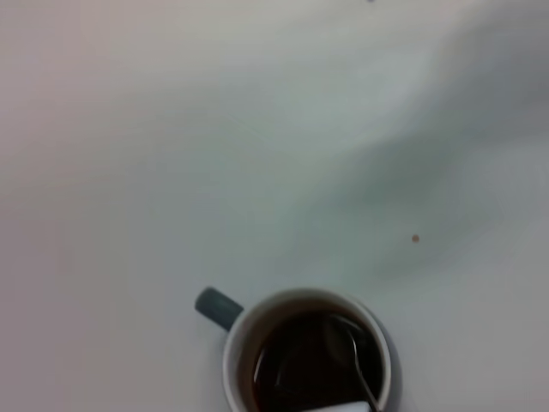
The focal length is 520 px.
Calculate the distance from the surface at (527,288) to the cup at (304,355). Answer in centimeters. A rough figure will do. about 14 cm
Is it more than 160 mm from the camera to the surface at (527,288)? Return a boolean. true
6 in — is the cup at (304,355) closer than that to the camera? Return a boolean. false
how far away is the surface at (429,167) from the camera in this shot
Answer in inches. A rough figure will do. about 14 in
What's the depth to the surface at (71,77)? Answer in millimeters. about 453 mm
